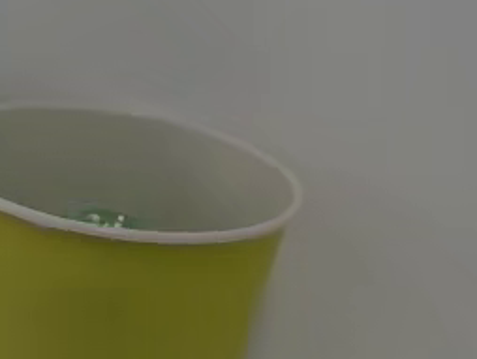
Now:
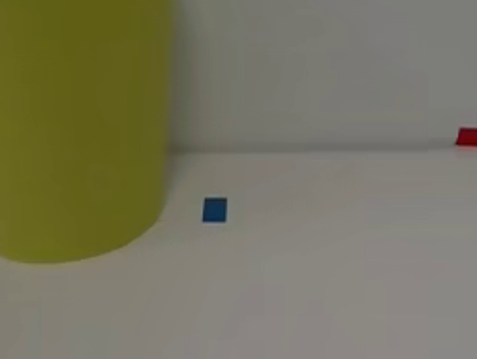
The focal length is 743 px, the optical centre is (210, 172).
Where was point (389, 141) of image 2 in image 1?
out of view
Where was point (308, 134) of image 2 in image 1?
out of view
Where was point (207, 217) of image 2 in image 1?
out of view
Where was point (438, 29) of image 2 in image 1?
out of view
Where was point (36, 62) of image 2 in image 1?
out of view
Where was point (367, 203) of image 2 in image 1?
out of view
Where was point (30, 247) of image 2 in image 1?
out of view
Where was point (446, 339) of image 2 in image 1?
out of view
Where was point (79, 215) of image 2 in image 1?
out of view
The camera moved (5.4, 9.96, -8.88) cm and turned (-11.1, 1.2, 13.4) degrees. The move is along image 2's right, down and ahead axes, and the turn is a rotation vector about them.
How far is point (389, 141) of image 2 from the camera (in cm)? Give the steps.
In image 1: out of view, so can't triangulate
Depth by eye ≈ 67.8 cm
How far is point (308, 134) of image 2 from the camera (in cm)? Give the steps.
In image 1: out of view, so can't triangulate
Depth by eye ≈ 67.6 cm
